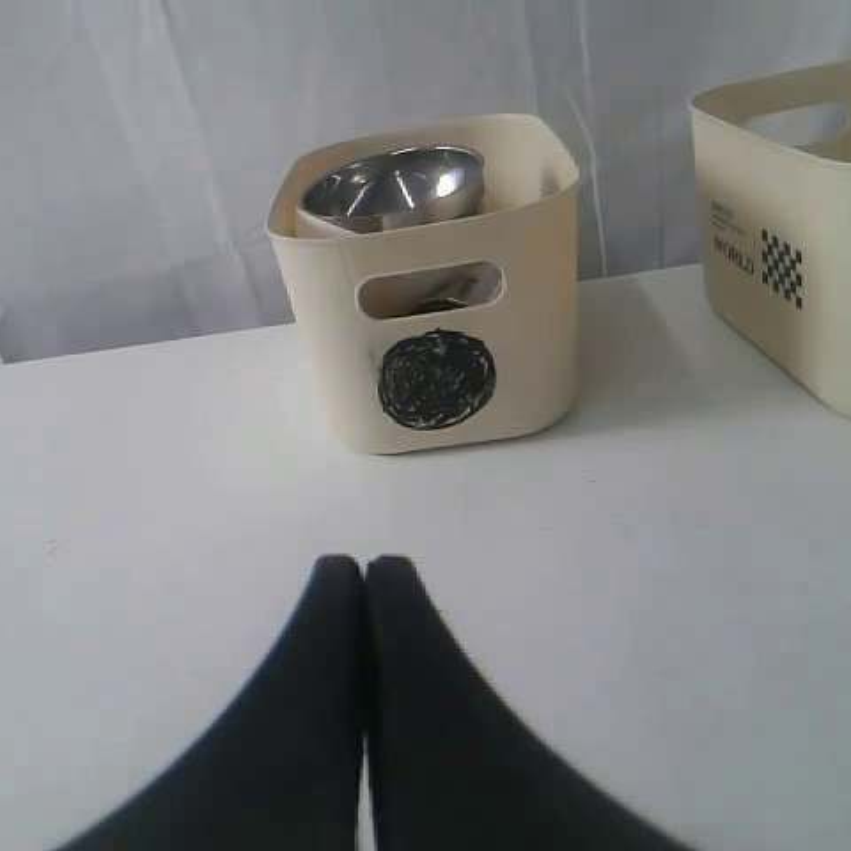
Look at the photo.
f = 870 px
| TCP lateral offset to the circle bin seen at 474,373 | Right by 0.07 metres. |
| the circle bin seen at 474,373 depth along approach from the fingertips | 0.36 metres. |
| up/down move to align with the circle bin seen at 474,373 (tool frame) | Down by 0.09 metres. |
